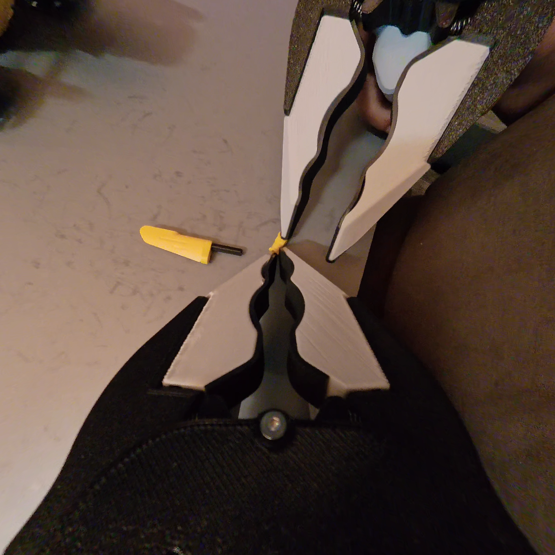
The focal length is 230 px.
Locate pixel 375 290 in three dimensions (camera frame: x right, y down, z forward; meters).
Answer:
(0.068, 0.009, 0.163)

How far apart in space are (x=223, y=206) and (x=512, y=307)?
0.160 meters

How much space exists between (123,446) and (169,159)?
167 millimetres

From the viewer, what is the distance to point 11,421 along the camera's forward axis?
11.6 centimetres

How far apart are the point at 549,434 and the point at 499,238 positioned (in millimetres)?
81

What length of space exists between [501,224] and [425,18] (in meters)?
0.096

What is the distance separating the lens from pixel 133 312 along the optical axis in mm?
136

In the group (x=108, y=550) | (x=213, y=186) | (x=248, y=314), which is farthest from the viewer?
(x=213, y=186)

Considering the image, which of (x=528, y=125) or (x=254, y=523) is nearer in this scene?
(x=254, y=523)

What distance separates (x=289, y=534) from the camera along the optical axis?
3.8cm

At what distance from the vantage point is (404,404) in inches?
2.37

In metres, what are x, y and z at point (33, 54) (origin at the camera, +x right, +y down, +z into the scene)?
(-0.173, -0.158, 0.165)

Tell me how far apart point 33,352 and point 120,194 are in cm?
10.2

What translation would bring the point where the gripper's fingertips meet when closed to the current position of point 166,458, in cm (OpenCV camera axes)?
(-2.2, 5.1, -10.6)

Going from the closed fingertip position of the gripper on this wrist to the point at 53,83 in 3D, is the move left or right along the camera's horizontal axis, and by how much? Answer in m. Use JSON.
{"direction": "left", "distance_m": 0.156}

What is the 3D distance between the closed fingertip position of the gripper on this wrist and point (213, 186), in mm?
66

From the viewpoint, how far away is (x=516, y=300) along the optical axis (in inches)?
3.79

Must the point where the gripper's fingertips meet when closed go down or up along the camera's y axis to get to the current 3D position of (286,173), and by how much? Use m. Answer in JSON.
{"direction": "up", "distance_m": 0.044}

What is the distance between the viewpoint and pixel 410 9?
9.6 cm

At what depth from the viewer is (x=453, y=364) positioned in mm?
103

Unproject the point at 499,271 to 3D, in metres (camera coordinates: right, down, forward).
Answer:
(0.100, -0.003, 0.105)

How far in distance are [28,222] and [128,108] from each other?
0.331 ft

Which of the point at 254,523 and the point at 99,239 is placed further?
the point at 99,239

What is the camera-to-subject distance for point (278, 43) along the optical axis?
200 mm

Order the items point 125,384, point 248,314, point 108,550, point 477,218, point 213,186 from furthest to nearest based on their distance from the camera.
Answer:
point 213,186 → point 477,218 → point 248,314 → point 125,384 → point 108,550

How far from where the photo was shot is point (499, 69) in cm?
8.7

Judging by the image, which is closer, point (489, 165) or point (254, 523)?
point (254, 523)
